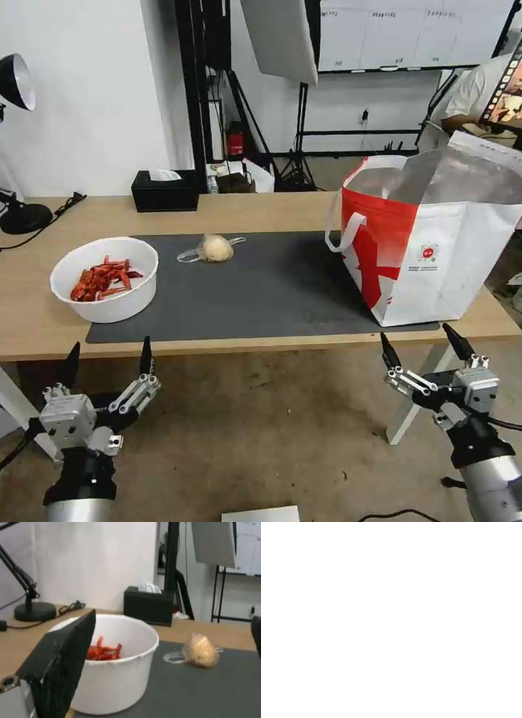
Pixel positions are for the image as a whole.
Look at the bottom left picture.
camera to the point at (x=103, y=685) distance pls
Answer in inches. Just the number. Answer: 14.0
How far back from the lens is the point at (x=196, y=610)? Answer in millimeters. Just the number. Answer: 3088
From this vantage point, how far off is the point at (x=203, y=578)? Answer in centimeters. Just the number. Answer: 298.1
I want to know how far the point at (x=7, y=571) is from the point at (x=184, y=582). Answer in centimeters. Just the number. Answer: 162.0
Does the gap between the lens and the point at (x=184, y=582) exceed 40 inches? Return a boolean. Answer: True
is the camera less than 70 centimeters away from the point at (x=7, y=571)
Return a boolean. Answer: False
